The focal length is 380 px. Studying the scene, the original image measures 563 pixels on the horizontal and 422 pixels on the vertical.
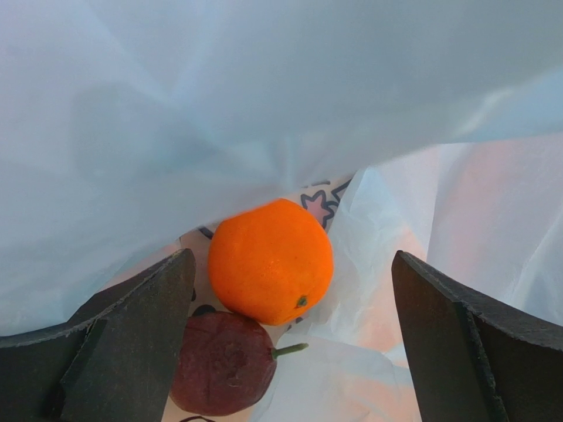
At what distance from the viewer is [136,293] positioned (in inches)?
3.88

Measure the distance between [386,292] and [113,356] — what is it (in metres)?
0.17

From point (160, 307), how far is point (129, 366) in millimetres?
22

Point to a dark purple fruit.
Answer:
[223,362]

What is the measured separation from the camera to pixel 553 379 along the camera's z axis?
0.06 meters

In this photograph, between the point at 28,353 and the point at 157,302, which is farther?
the point at 157,302

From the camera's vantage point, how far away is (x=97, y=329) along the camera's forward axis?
0.08m

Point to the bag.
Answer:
(178, 106)

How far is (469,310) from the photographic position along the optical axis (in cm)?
8.6

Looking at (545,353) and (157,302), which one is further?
(157,302)

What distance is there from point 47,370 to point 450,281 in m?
0.10

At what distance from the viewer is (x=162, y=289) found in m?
0.11

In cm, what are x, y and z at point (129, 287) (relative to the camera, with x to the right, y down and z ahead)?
(-4.1, 2.1, 10.3)

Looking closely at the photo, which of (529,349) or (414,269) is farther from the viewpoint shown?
(414,269)

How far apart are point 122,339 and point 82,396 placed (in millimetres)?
17

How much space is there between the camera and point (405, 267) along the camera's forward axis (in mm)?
131

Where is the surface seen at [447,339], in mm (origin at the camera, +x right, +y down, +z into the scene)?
(42, 32, 93)

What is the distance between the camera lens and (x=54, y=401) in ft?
0.21

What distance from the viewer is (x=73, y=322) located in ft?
0.26
